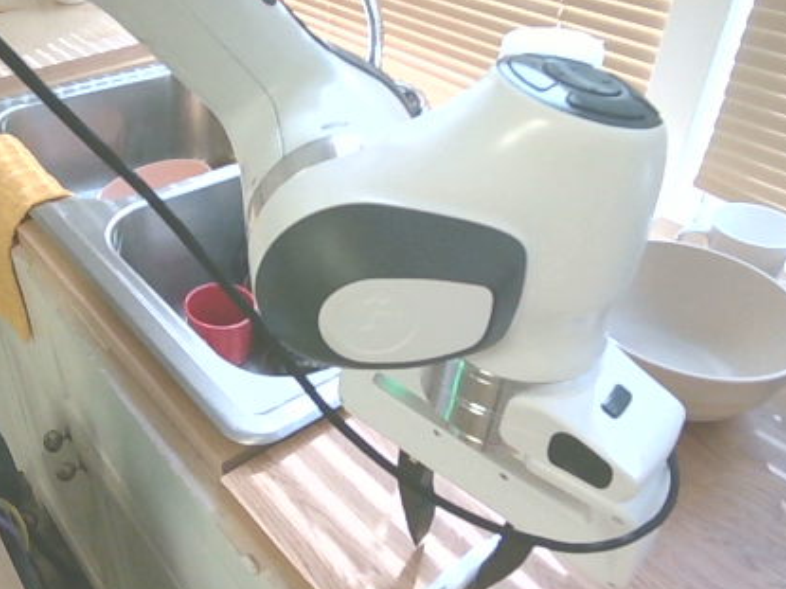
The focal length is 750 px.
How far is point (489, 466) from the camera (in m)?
0.42
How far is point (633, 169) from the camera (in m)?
0.29
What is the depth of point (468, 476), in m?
0.43
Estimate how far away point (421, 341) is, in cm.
30.6
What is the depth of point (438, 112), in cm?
30.3
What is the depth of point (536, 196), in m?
0.29
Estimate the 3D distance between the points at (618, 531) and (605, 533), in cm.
1.4
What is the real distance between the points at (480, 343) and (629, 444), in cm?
9.7
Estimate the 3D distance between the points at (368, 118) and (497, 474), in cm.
21.2
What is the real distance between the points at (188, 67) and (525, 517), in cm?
29.8
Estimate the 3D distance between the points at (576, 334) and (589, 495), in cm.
8.5
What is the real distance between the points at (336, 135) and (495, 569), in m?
0.30
